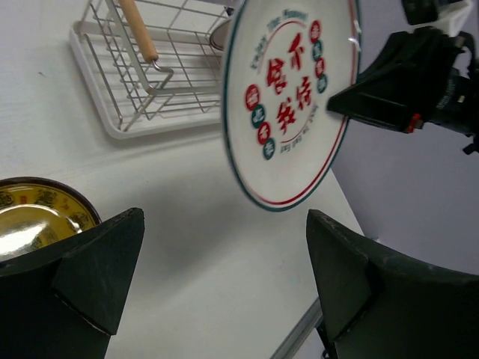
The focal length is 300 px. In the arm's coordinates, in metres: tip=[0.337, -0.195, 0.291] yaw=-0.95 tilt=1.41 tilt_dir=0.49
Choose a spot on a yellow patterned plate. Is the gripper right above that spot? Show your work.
Yellow patterned plate: pixel (43, 212)
Spot straight below the gripper: (79, 280)
Error right in the image ≈ -0.058 m
Error up in the image ≈ 0.066 m
Image right, in the arm's axes = (cos(yaw), sin(yaw)) = (cos(-0.95), sin(-0.95)) = (0.582, -0.813)
Image up, in the arm's axes = (-sin(yaw), cos(yaw)) = (0.813, 0.582)
Move = error right · image right + error up · image up = -0.058 · (0.582, -0.813) + 0.066 · (0.813, 0.582) = (0.020, 0.086) m
New position = tip + move = (0.337, -0.195) + (0.020, 0.086) = (0.357, -0.109) m
Distance to move = √(0.020² + 0.086²) = 0.088 m
Lined up (within 0.02 m)? 0.088 ≥ 0.02, so no
